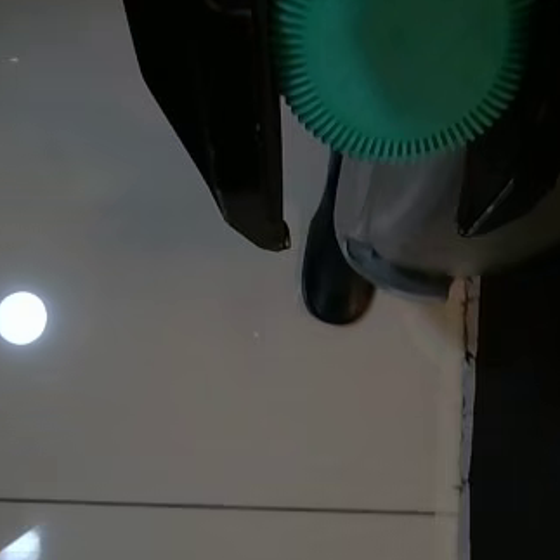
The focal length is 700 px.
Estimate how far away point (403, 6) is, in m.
0.076
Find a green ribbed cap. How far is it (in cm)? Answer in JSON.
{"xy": [403, 21], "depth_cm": 7.7}
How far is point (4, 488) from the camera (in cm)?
60.1
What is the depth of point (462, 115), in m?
0.085
